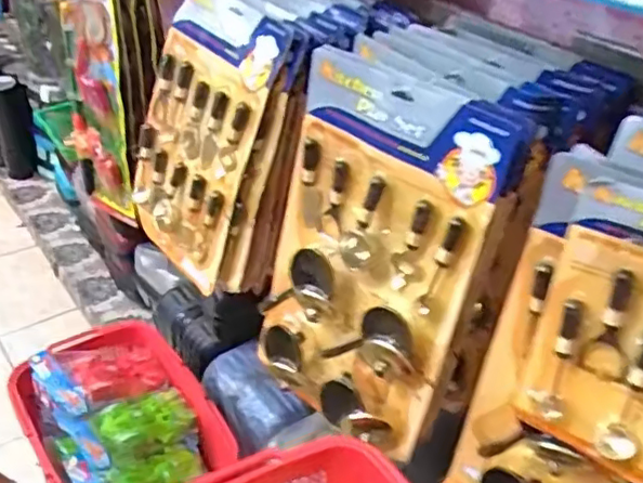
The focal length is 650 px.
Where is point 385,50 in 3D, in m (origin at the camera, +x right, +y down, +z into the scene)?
(0.078, -0.231, 0.779)

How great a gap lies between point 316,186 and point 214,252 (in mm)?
234

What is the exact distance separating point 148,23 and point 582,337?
3.385 feet

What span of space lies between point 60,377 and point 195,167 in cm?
44.7

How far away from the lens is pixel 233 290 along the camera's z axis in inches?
40.26

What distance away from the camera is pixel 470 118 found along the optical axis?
2.224ft

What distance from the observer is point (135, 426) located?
3.622 feet

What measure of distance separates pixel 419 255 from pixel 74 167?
1.650 metres

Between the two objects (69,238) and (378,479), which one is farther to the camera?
(69,238)

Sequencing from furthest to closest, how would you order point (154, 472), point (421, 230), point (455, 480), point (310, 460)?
point (154, 472), point (455, 480), point (421, 230), point (310, 460)

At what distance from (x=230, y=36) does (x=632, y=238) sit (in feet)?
2.207

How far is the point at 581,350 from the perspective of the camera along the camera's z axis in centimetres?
62.9

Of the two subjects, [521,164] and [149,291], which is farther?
[149,291]

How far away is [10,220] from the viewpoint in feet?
7.396

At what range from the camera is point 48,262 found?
2132 mm

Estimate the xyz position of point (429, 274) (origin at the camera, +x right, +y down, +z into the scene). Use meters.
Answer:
(0.124, 0.038, 0.745)

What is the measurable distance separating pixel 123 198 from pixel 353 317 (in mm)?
762

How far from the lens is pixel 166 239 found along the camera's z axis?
3.516 feet

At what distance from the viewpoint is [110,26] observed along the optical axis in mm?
1207

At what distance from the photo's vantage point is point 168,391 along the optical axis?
3.922 ft

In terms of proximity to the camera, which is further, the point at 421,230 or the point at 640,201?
the point at 421,230

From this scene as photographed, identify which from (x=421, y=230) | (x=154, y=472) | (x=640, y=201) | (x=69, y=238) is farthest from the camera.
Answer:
(x=69, y=238)

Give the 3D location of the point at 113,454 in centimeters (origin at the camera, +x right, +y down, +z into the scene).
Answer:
(-34.2, 35.0, 106.0)
